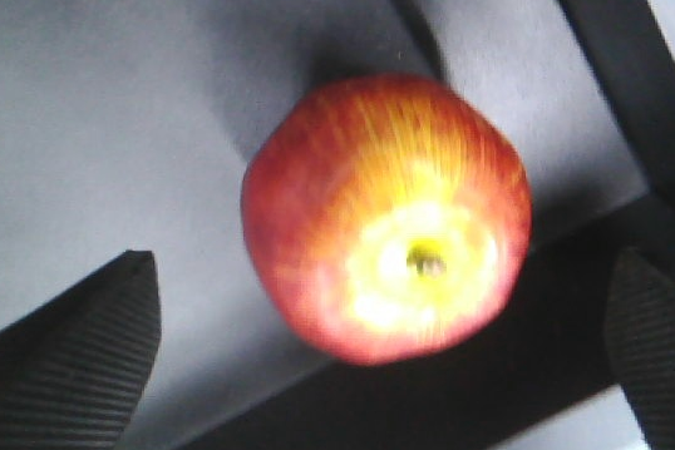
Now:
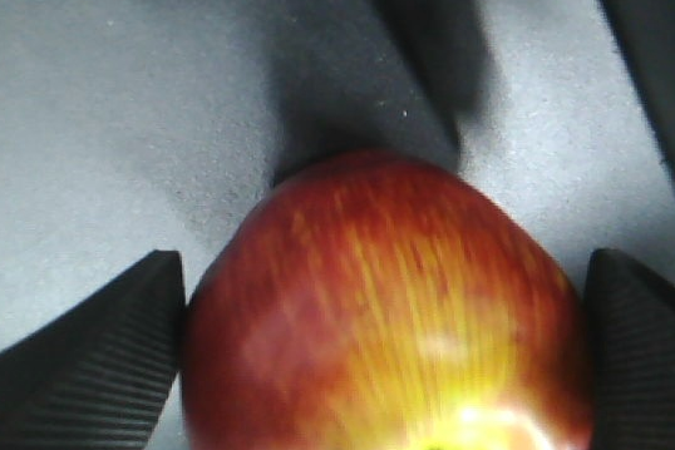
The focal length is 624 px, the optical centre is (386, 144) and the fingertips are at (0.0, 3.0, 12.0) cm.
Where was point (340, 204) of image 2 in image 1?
[349, 87]
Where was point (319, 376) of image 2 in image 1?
[338, 178]
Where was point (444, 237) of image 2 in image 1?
[419, 98]
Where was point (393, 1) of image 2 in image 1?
out of view
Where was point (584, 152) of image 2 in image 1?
[538, 84]
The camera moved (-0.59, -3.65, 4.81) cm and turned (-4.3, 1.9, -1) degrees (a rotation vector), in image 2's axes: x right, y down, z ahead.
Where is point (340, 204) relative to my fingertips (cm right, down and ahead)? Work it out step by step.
In image 1: (349, 87)
Lens distortion: small
Without the rotation = (349, 87) rotated by (4.3, -1.9, 1) degrees = (329, 38)
Shift in y = 38 − 204 = -166 px
Pixels from centre = 38 − 144 = -106 px
Depth = (focal length × move down − pixels from centre × move ahead) ÷ shift = (624 × (-3.65) − (-106) × 4.81) ÷ (-166) = (-2277.6 − (-509.86)) ÷ (-166) = -1767.74 ÷ (-166) = 10.6 cm
Right of the camera = (x − centre x) × depth ÷ focal length = (340 − 386) × 10.6 ÷ 624 = -0.8 cm
Down from the camera = (y − centre y) × depth ÷ focal length = (204 − 144) × 10.6 ÷ 624 = 1.0 cm
From the fingertips = (right, down, depth) − fingertips = (-0.8, 1.0, 10.6) − (0.0, 3.0, 12.0) = (-0.8, -2.0, -1.4) cm
Between the fingers? no
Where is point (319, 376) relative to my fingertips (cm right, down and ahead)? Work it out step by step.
In image 1: (338, 178)
Lens distortion: small
Without the rotation = (338, 178) rotated by (4.3, -1.9, 1) degrees = (317, 130)
Shift in y = 130 − 376 = -246 px
Pixels from centre = 130 − 144 = -14 px
Depth = (focal length × move down − pixels from centre × move ahead) ÷ shift = (624 × (-3.65) − (-14) × 4.81) ÷ (-246) = (-2277.6 − (-67.34)) ÷ (-246) = -2210.26 ÷ (-246) = 9.0 cm
Right of the camera = (x − centre x) × depth ÷ focal length = (319 − 386) × 9.0 ÷ 624 = -1.0 cm
Down from the camera = (y − centre y) × depth ÷ focal length = (376 − 144) × 9.0 ÷ 624 = 3.3 cm
From the fingertips = (right, down, depth) − fingertips = (-1.0, 3.3, 9.0) − (0.0, 3.0, 12.0) = (-1.0, 0.3, -3.0) cm
Between the fingers? maybe
